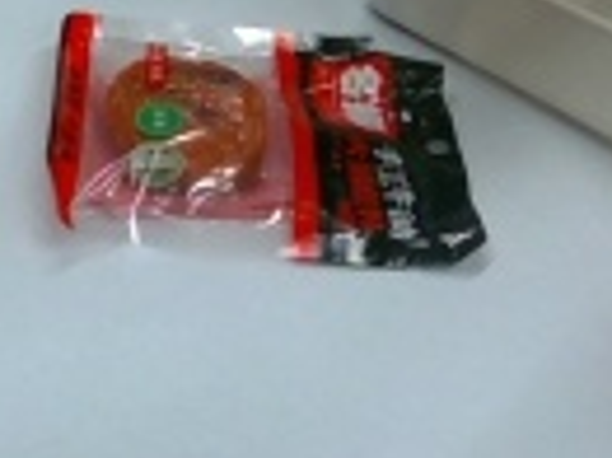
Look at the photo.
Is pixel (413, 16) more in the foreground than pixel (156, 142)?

No

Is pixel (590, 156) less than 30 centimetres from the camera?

No

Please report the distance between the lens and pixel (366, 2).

Roughly 47.5 centimetres from the viewpoint.

